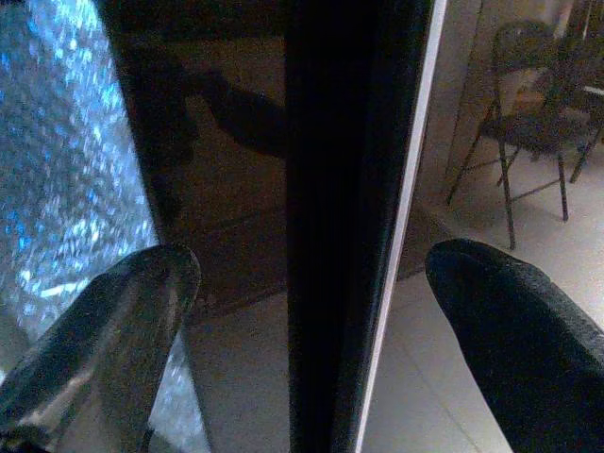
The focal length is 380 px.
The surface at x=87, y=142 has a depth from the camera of 0.163 metres.
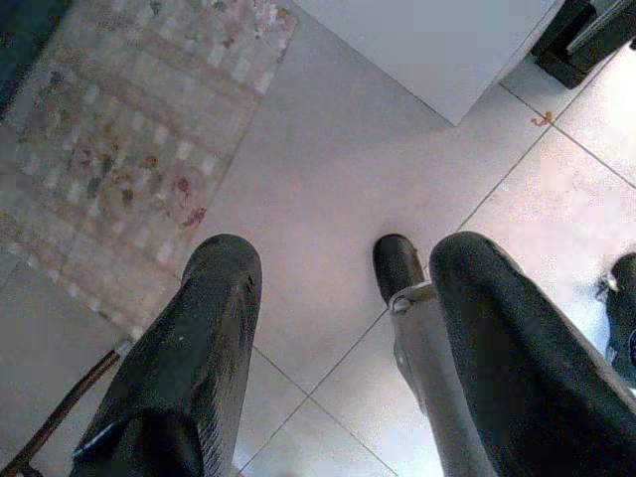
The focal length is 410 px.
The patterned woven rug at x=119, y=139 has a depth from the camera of 0.696 metres.
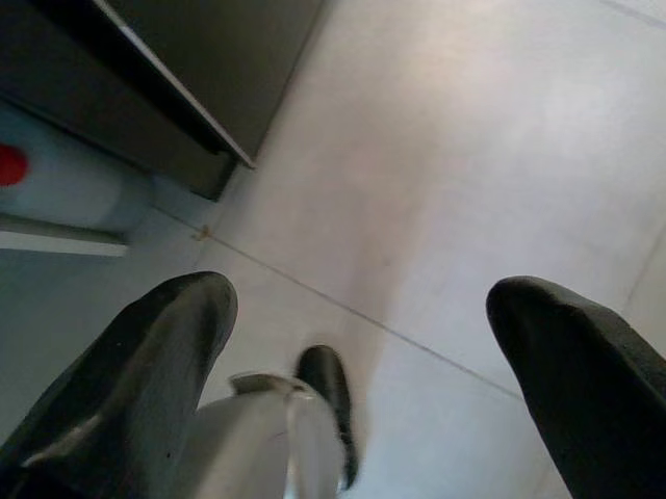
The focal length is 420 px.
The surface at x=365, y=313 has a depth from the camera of 0.604 metres.
